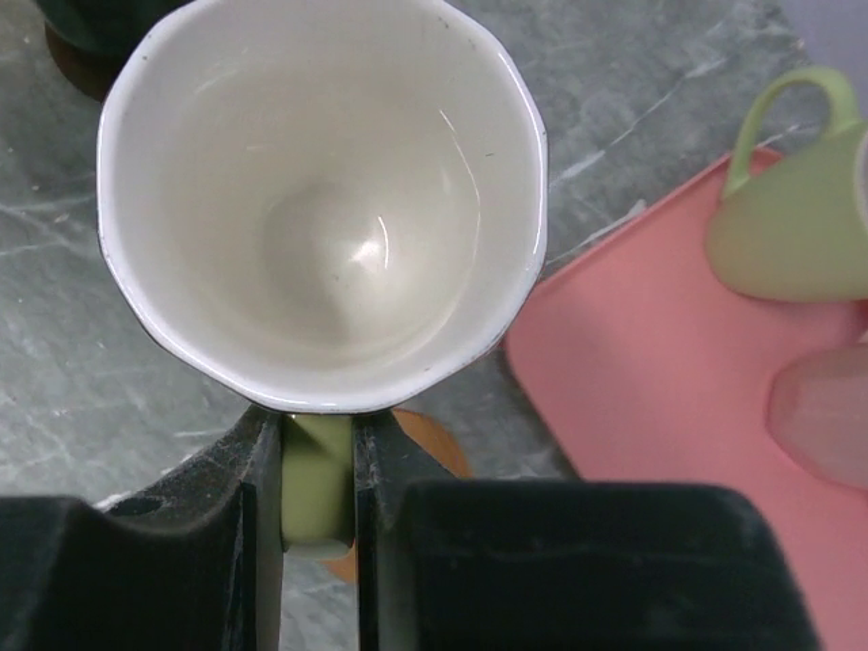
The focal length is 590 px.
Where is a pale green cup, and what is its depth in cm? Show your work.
Pixel: (811, 224)
Edges: (809, 68), (809, 301)
Span in the image = 301 − 68 = 233 px
True span ≈ 11.3 cm
Depth = focal length × true span ÷ span in the image = 590 × 11.3 ÷ 233 = 28.6 cm
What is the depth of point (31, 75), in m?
0.299
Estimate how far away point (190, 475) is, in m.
0.085
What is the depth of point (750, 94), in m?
0.366
